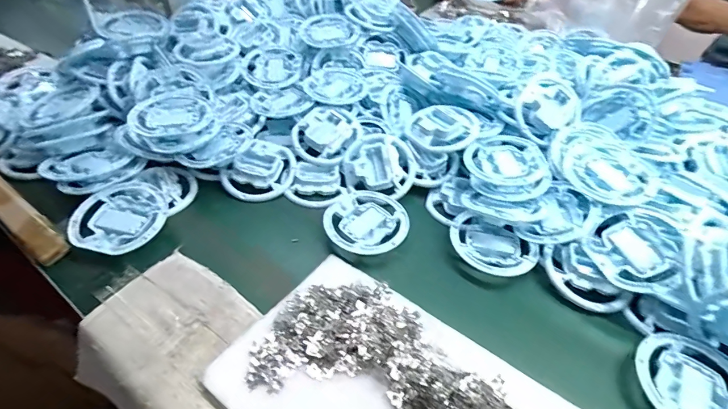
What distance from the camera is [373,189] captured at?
0.533 metres

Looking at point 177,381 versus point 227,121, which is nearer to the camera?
point 177,381

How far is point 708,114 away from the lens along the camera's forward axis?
2.041 ft

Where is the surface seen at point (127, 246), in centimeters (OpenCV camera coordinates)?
(-27.5, 4.9, 44.9)

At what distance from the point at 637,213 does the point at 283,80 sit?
1.844 feet

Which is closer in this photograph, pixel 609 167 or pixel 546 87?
pixel 609 167

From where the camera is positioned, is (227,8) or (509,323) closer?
(509,323)

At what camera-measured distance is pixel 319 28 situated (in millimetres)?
732

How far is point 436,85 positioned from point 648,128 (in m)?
0.315

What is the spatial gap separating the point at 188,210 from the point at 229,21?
0.445 meters

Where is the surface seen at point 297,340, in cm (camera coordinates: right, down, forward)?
(-6.4, 13.1, 36.9)

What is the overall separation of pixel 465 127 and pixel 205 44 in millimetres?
469

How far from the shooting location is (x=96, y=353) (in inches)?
15.26

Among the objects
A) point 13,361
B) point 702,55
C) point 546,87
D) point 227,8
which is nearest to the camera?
point 546,87

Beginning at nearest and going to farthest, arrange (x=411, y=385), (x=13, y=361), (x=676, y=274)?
1. (x=411, y=385)
2. (x=676, y=274)
3. (x=13, y=361)

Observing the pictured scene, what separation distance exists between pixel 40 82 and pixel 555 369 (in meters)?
0.929

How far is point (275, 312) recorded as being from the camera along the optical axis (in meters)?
0.397

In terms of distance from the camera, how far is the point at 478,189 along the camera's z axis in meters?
0.517

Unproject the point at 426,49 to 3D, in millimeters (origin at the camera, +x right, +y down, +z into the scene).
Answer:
(119, -296, 726)

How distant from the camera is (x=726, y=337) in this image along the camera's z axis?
0.389m

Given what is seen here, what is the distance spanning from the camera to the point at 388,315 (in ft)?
1.287

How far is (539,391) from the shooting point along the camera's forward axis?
0.360m

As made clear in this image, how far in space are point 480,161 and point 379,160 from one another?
0.464ft
